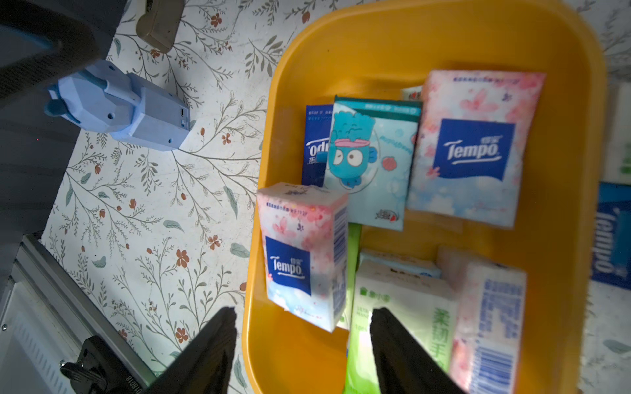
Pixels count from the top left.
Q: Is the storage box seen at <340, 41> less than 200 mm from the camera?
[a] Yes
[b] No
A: a
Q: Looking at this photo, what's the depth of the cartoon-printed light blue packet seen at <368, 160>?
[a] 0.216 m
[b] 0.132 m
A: b
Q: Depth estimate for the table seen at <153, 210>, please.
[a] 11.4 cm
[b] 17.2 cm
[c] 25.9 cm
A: c
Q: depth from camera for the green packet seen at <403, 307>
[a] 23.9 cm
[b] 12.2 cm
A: b
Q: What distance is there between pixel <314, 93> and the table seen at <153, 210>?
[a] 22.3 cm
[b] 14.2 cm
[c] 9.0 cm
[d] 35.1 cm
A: a
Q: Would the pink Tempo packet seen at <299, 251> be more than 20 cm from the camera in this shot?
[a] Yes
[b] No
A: b
